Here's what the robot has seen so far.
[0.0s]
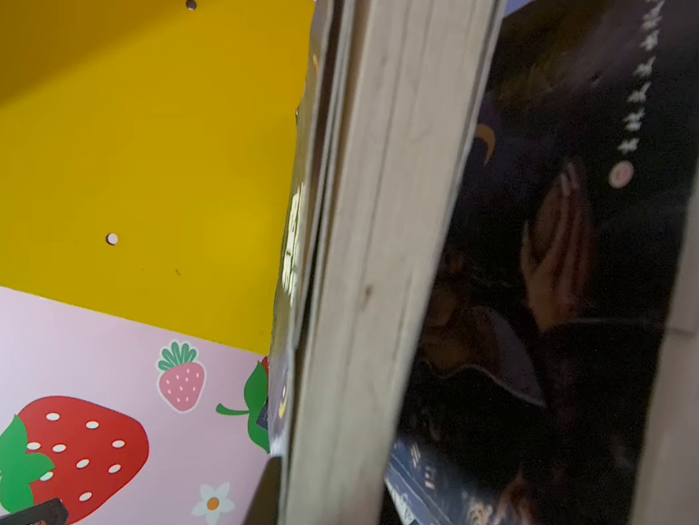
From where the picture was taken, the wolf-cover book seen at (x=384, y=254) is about 5.7 cm away.
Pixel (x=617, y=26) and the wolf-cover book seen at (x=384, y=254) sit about 9.5 cm from each other.
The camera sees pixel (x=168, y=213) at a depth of 24.2 cm.
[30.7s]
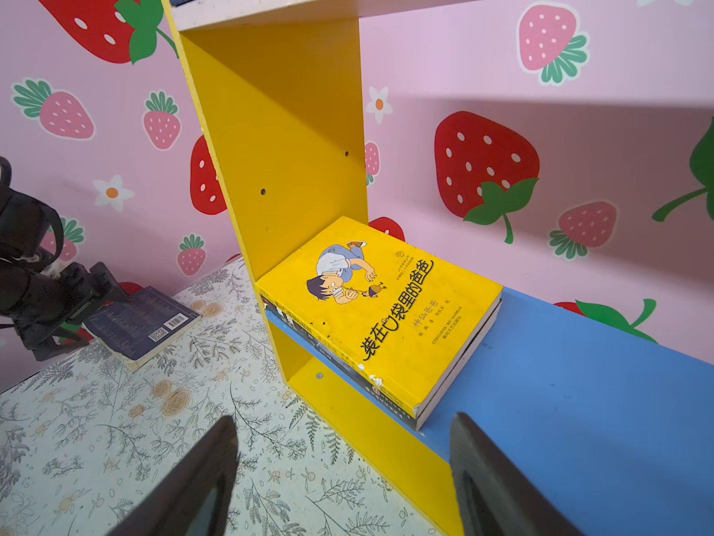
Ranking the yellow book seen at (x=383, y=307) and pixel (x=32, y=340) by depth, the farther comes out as pixel (x=32, y=340).
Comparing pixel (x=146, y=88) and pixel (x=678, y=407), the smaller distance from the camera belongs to pixel (x=678, y=407).
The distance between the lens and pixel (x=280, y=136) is 29.6 cm.
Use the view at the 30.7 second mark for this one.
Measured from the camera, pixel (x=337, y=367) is 28.4 cm away.
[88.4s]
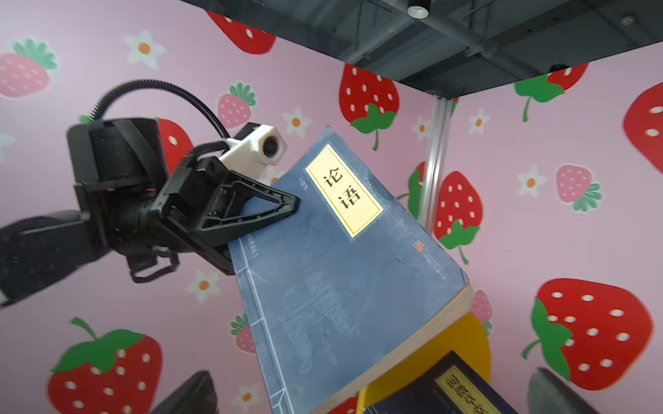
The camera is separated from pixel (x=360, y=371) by 17.0 cm.
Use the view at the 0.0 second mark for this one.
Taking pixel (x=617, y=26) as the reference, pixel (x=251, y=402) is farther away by 59.8 cm.
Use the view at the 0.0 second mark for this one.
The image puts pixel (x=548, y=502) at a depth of 10.0 cm.
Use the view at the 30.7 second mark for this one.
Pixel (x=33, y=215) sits 33.9 cm from the camera.
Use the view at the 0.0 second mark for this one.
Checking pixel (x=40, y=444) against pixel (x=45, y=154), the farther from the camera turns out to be pixel (x=40, y=444).
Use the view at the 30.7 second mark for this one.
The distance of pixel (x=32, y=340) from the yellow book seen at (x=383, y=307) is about 46.4 cm.
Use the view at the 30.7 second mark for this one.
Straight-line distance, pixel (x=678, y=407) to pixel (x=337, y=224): 34.1 cm.
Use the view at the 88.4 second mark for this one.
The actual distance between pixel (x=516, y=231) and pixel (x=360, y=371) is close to 58.0 cm.
